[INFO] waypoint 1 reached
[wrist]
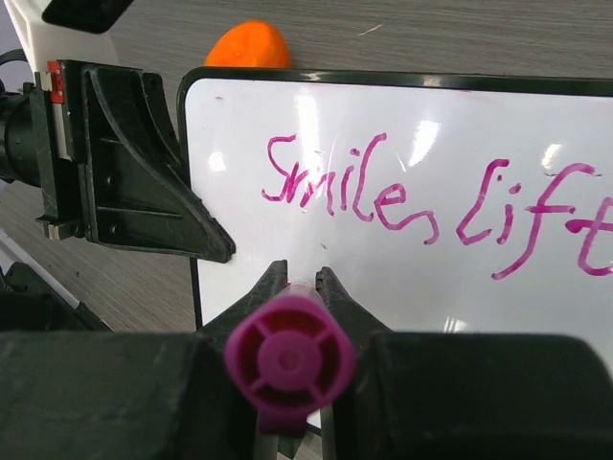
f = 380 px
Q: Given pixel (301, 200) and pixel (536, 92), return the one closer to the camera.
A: pixel (536, 92)
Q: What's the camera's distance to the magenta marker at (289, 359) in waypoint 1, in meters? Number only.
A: 0.053
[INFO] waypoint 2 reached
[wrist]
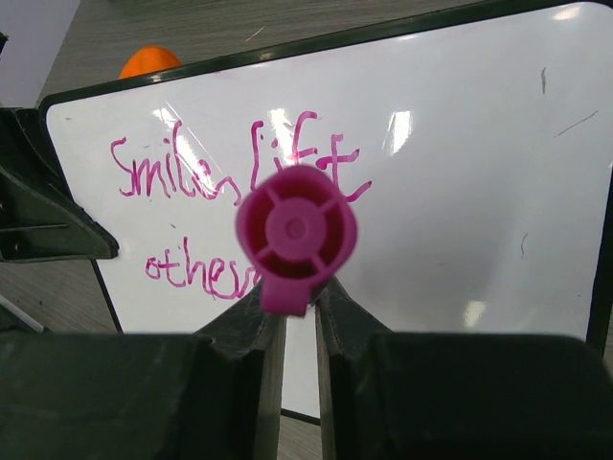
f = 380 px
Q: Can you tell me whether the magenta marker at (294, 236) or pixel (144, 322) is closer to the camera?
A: magenta marker at (294, 236)
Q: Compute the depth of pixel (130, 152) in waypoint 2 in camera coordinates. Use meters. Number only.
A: 0.211
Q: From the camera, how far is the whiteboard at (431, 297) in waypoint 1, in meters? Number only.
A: 0.170
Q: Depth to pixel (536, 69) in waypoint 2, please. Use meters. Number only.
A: 0.119
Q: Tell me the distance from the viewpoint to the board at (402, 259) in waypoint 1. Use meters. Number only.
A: 0.170
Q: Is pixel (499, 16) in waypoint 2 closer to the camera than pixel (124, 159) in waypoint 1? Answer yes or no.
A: yes
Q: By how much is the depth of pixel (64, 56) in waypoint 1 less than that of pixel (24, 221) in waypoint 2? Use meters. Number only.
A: 0.053
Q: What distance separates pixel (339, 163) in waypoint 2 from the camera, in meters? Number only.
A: 0.159
